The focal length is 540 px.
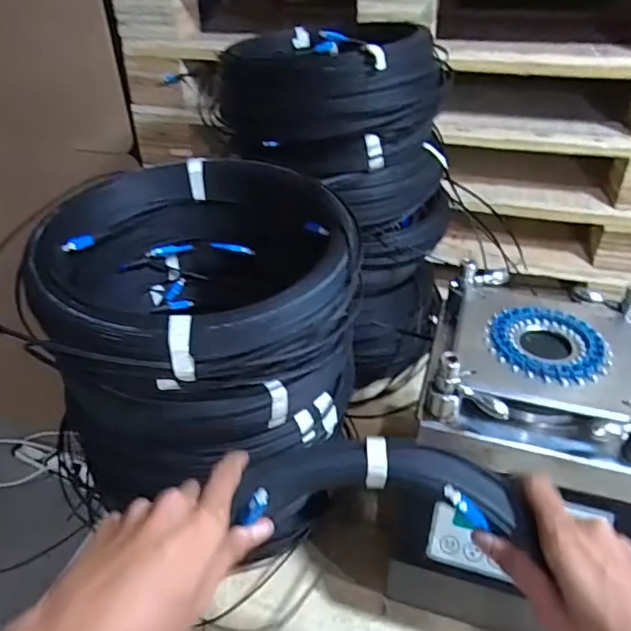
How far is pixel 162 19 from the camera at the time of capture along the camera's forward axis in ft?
3.281

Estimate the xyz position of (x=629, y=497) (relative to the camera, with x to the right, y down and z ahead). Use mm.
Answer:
(269, 156, 462)

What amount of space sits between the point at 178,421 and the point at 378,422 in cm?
42.4

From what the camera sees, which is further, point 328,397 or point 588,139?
point 588,139

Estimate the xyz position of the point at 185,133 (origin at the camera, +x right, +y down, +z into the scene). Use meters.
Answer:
(-0.272, -0.381, 1.128)

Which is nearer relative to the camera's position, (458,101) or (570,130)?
(570,130)

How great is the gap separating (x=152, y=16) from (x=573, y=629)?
1.104m

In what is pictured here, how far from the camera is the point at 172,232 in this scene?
25.89 inches

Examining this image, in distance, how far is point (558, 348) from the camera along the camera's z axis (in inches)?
21.33

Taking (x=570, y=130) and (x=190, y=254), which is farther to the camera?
(x=570, y=130)

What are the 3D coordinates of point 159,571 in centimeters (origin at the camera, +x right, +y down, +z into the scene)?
(-8.7, 14.2, 29.9)

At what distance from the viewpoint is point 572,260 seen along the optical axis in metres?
1.023

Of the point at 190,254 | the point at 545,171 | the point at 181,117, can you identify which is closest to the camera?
the point at 190,254

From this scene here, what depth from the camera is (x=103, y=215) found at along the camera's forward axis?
0.583m

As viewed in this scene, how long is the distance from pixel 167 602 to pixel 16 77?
6.508 feet

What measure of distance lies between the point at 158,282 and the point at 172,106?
0.578 m

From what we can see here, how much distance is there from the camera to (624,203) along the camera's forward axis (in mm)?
938

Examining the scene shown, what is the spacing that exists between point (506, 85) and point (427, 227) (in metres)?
0.442

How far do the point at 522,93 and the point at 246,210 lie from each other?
0.683 m

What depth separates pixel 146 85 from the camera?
3.596ft

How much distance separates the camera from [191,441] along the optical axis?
19.16 inches

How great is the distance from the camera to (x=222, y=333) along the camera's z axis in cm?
41.2

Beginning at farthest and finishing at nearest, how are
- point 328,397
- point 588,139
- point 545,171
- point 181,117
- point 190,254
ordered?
point 181,117, point 545,171, point 588,139, point 190,254, point 328,397
